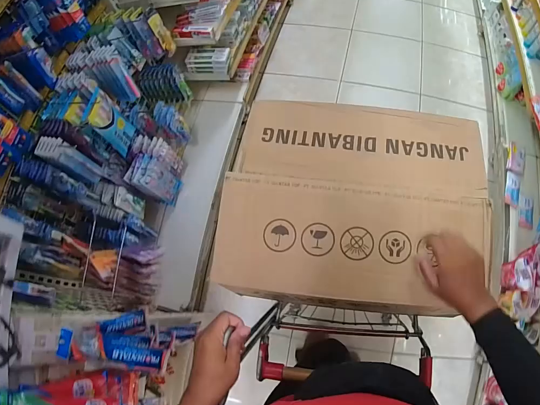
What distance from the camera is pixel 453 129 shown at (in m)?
0.588

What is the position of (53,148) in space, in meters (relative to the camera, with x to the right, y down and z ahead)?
(-0.592, -0.148, 0.745)

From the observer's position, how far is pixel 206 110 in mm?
1502

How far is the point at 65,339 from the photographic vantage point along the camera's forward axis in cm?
44.7

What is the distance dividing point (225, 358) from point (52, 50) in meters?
0.987

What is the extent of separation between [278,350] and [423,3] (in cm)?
226.2

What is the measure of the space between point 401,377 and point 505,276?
883mm

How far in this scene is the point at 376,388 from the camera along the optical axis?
392mm

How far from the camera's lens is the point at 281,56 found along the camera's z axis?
178.9cm

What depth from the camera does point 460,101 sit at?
149.2cm

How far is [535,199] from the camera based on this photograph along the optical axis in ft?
3.603

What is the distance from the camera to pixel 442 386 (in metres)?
1.120

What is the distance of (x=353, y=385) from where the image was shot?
401 millimetres

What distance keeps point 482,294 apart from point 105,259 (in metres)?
0.908

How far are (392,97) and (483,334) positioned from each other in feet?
4.666

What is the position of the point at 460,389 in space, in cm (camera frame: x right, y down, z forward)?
(77.1, 79.6, 105.9)

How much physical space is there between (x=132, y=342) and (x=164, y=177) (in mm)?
745

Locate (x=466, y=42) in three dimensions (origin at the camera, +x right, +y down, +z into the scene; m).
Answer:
(1.198, -1.060, 1.668)
